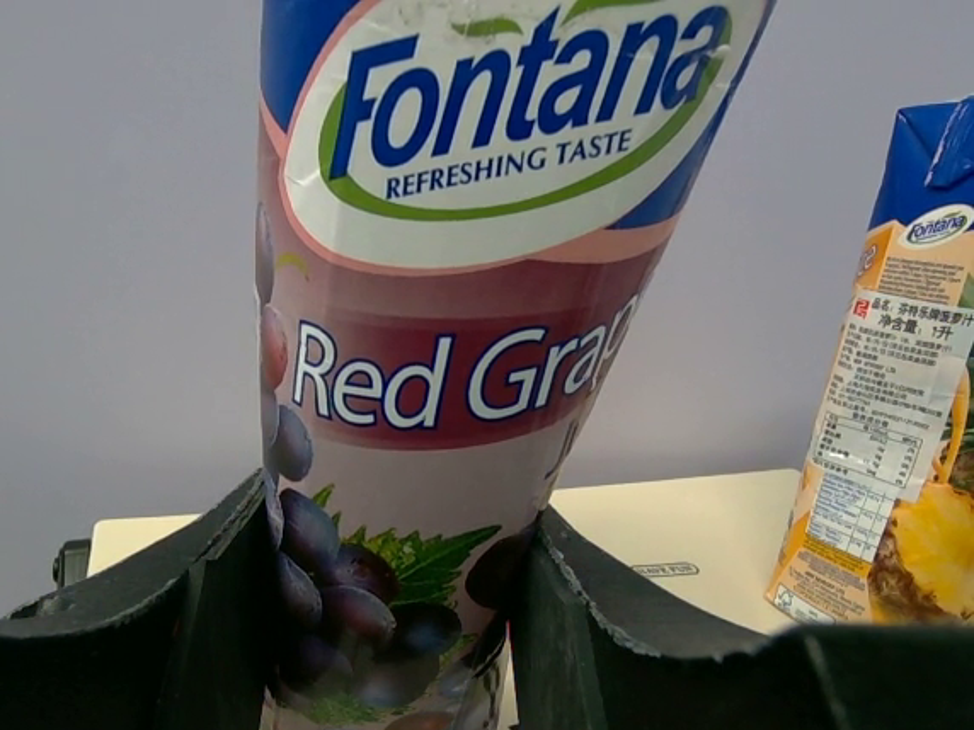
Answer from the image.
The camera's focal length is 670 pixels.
With respect to the fingers, the purple red-grape juice carton at (481, 165) is located on the right.
